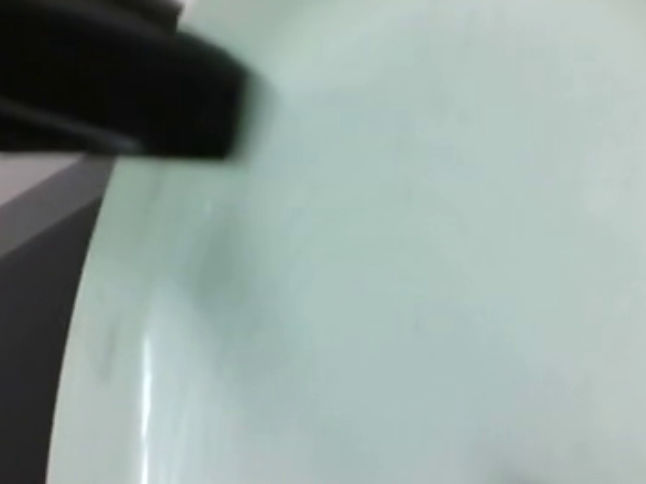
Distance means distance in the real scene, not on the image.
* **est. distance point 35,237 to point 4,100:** 496 millimetres
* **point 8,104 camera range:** 192 millimetres
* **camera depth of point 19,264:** 656 millimetres
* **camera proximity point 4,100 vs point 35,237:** Point 4,100
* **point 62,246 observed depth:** 656 millimetres
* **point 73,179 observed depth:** 747 millimetres
